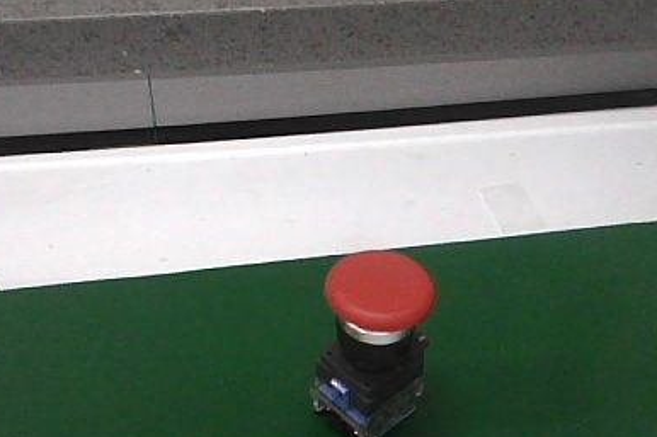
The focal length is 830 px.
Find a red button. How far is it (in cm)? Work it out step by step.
Location: (378, 291)
Opposite edges: (325, 291), (434, 291)
Size in pixels = 434 - 325 = 109 px
True size ≈ 3.8 cm
Depth = focal length · true size / size in pixels = 830 · 3.8 / 109 = 28.9 cm
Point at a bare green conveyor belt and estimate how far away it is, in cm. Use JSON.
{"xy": [45, 432], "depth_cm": 33.4}
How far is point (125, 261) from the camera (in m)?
0.50
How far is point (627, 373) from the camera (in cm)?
35.9
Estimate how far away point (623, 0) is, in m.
0.54
